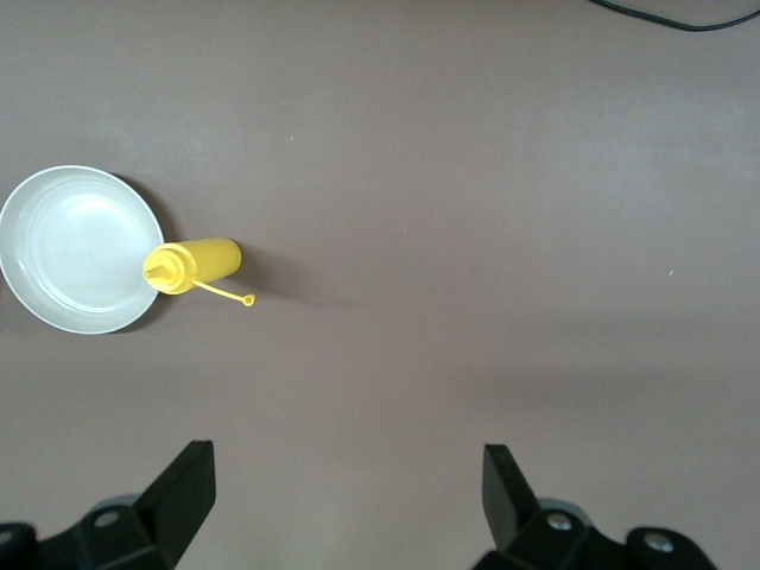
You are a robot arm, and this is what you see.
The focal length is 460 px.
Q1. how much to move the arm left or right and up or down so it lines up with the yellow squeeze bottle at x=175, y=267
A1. left 17.2 centimeters / up 4.8 centimeters

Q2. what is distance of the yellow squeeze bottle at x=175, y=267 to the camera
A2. 40.9 centimeters

